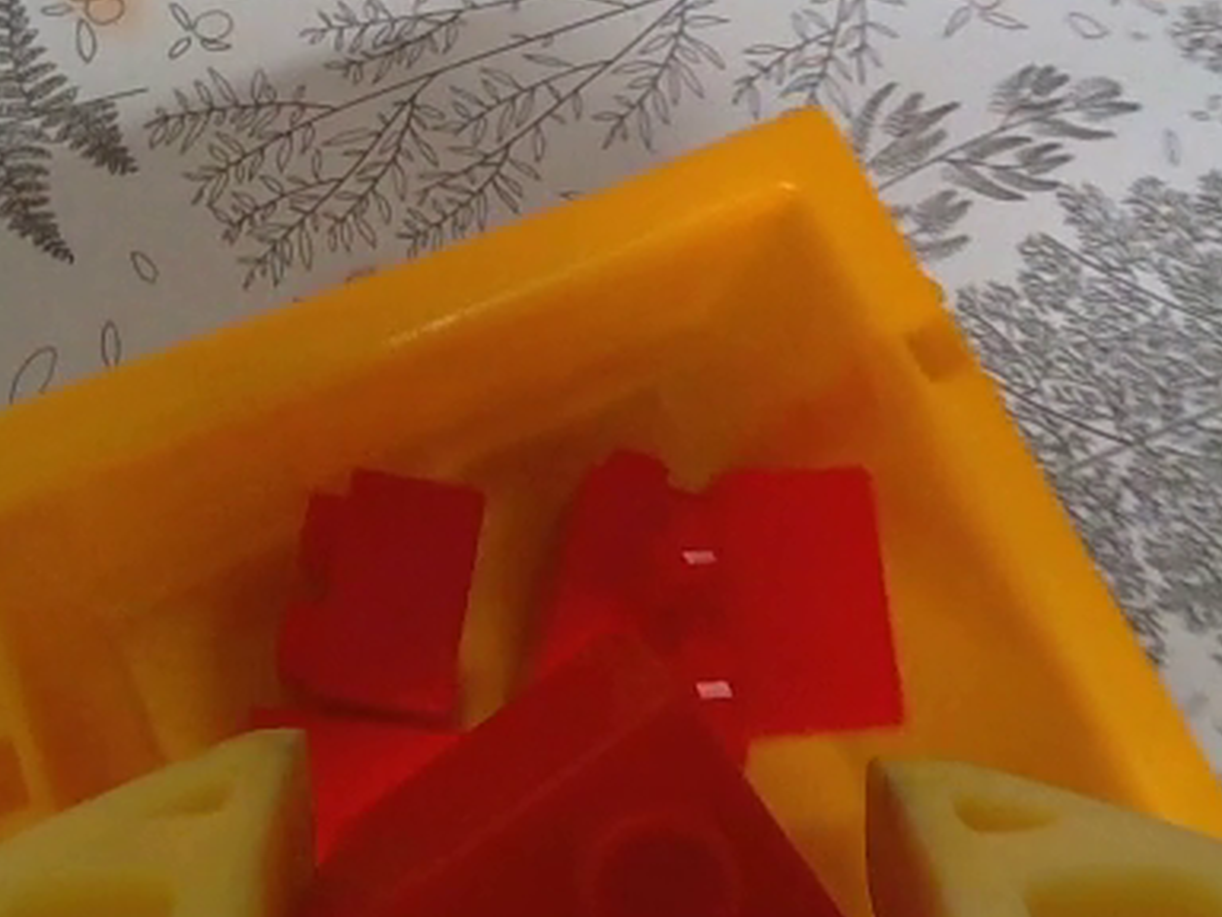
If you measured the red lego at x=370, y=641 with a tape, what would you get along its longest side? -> about 32 mm
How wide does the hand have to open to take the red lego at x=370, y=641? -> about 21 mm
